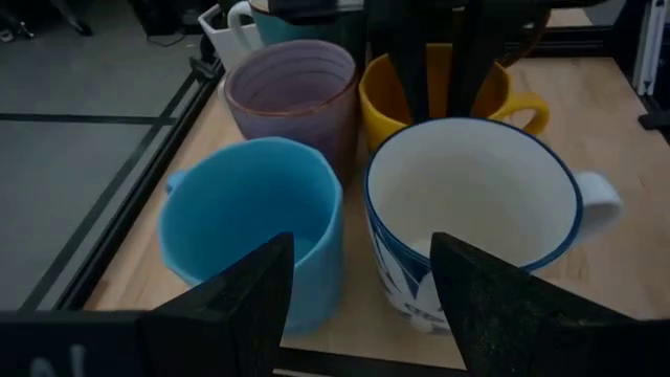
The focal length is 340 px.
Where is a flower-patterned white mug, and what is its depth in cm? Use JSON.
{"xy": [468, 179], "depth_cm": 17.4}
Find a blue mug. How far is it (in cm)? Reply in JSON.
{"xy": [262, 192], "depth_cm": 20.3}
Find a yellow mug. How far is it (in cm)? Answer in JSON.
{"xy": [380, 120], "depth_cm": 20.0}
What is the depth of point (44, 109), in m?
2.254
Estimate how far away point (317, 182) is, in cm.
18.5
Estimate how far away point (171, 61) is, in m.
2.491
